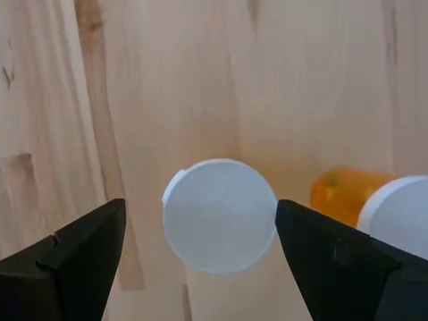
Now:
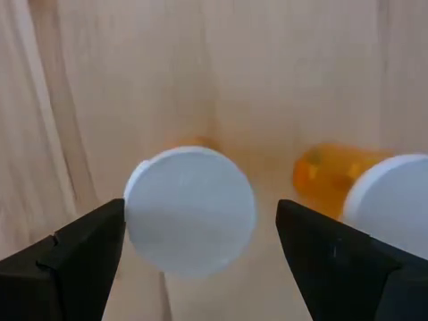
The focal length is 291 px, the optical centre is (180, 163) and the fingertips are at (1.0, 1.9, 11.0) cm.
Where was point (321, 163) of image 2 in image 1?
[337, 185]
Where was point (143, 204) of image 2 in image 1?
[180, 211]
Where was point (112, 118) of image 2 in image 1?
[146, 140]
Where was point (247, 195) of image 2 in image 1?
[271, 205]
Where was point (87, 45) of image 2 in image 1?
[128, 78]
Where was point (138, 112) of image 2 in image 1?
[169, 136]
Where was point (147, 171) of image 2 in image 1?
[184, 178]
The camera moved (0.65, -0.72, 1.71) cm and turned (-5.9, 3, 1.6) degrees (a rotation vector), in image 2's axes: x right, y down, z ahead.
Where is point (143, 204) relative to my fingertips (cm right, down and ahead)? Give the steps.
Match in image 1: (180, 211)
Lens distortion: small
With the camera's turn undone = (180, 211) rotated by (5.9, -3, -1.6) degrees = (166, 181)
Disparity in x = 166 - 143 = 23 px
Pixels from centre = 166 - 180 = -14 px
Depth = (focal length * move right - pixels from centre * move ahead) / disparity = (291 * 0.65 - (-14) * 1.71) / 23 = (189.15 - (-23.94)) / 23 = 213.09 / 23 = 9.3 cm
Right of the camera = (x - centre x) * depth / focal length = (143 - 180) * 9.3 / 291 = -1.2 cm
Down from the camera = (y - centre y) * depth / focal length = (204 - 163) * 9.3 / 291 = 1.3 cm
From the fingertips = (right, down, depth) - fingertips = (-1.2, 1.3, 9.3) - (1.0, 1.9, 11.0) = (-2.2, -0.6, -1.7) cm
Is that point where the fingertips would close? maybe
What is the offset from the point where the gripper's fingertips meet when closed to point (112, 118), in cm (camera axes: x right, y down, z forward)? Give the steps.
Match in image 1: (146, 140)
Lens distortion: small
With the camera's turn undone = (146, 140) rotated by (5.9, -3, -1.6) degrees = (129, 110)
Disparity in x = 129 - 112 = 17 px
Pixels from centre = 129 - 180 = -51 px
Depth = (focal length * move right - pixels from centre * move ahead) / disparity = (291 * 0.65 - (-51) * 1.71) / 17 = (189.15 - (-87.21)) / 17 = 276.36 / 17 = 16.3 cm
Right of the camera = (x - centre x) * depth / focal length = (112 - 180) * 16.3 / 291 = -3.8 cm
Down from the camera = (y - centre y) * depth / focal length = (118 - 163) * 16.3 / 291 = -2.5 cm
From the fingertips = (right, down, depth) - fingertips = (-3.8, -2.5, 16.3) - (1.0, 1.9, 11.0) = (-4.8, -4.4, 5.3) cm
Is that point where the fingertips would close? no
